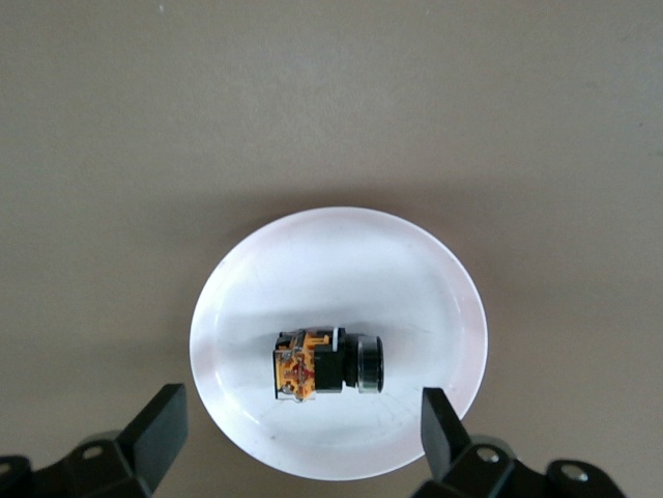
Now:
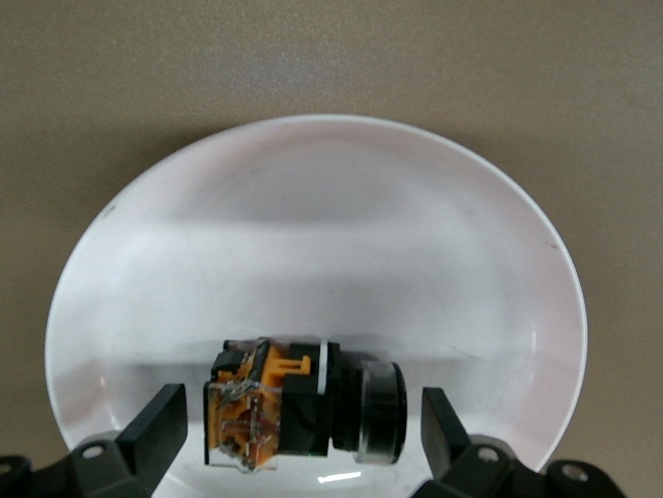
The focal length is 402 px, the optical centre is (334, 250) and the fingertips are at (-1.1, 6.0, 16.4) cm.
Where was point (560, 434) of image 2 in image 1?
[481, 375]
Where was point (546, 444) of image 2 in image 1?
[474, 380]
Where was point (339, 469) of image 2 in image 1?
[350, 398]
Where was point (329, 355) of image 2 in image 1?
[339, 333]
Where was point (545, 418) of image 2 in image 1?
[472, 365]
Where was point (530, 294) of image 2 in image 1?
[452, 290]
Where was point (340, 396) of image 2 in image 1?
[345, 353]
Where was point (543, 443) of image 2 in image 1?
[473, 380]
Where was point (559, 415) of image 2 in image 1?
[479, 363]
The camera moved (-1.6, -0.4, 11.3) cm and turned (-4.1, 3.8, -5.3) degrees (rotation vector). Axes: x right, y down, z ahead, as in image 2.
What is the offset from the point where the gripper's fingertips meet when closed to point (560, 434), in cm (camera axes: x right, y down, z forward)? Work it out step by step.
Same point in image 1: (481, 375)
Lens distortion: small
With the camera's turn undone = (481, 375) rotated by (4.1, -3.8, 5.3) degrees = (439, 353)
Shift in x = 439 - 560 = -121 px
Pixels from centre = 439 - 334 = 105 px
Depth = (focal length * move right - pixels from centre * move ahead) / shift = (402 * (-1.6) - 105 * 11.3) / (-121) = (-643.2 - 1186.5) / (-121) = -1829.7 / (-121) = 15.1 cm
Right of the camera = (x - centre x) * depth / focal length = (560 - 334) * 15.1 / 402 = 8.5 cm
Down from the camera = (y - centre y) * depth / focal length = (434 - 250) * 15.1 / 402 = 6.9 cm
Offset = (right, down, depth) - fingertips = (8.5, 6.9, 15.1) - (-1.1, 6.0, 16.4) = (9.6, 0.9, -1.3) cm
Would the fingertips close on that exact spot? no
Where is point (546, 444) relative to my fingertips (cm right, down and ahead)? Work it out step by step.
Same point in image 1: (474, 380)
Lens distortion: small
With the camera's turn undone = (474, 380) rotated by (4.1, -3.8, 5.3) degrees = (431, 357)
Shift in x = 431 - 546 = -115 px
Pixels from centre = 431 - 334 = 97 px
Depth = (focal length * move right - pixels from centre * move ahead) / shift = (402 * (-1.6) - 97 * 11.3) / (-115) = (-643.2 - 1096.1) / (-115) = -1739.3 / (-115) = 15.1 cm
Right of the camera: about 8.1 cm
Down from the camera: about 7.4 cm
Offset = (right, down, depth) - fingertips = (8.1, 7.4, 15.1) - (-1.1, 6.0, 16.4) = (9.2, 1.4, -1.3) cm
Would the fingertips close on that exact spot? no
